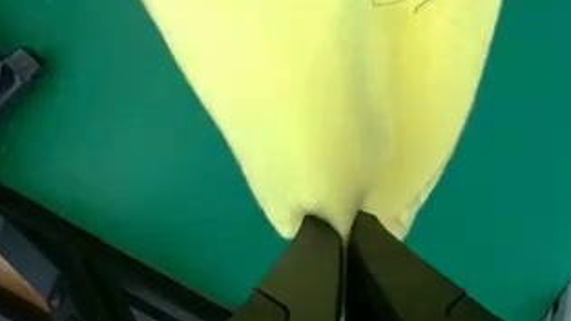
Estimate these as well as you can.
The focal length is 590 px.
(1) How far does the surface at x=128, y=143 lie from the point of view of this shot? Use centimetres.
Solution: 30.2cm.
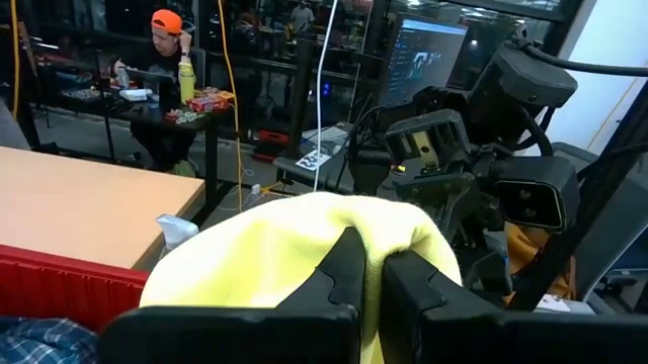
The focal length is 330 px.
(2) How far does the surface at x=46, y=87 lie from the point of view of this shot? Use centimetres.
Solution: 178.8cm.
